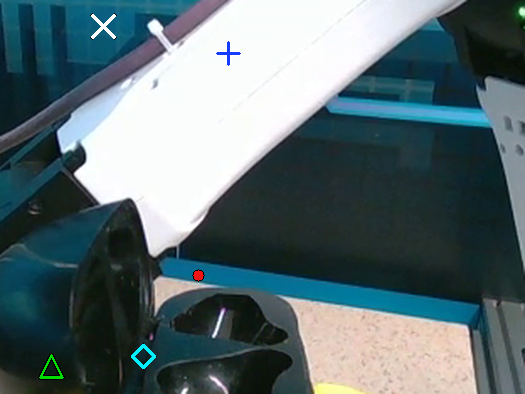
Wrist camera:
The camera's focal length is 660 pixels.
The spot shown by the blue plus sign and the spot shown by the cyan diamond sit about 7.0 in from each other.
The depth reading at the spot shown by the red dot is 31.5 in.
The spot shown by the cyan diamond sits 3.1 in from the camera.
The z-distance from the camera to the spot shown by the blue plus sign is 9.4 in.
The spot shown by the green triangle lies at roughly 2.5 in from the camera.
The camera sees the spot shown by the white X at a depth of 29.6 in.
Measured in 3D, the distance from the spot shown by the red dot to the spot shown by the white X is 12.5 in.
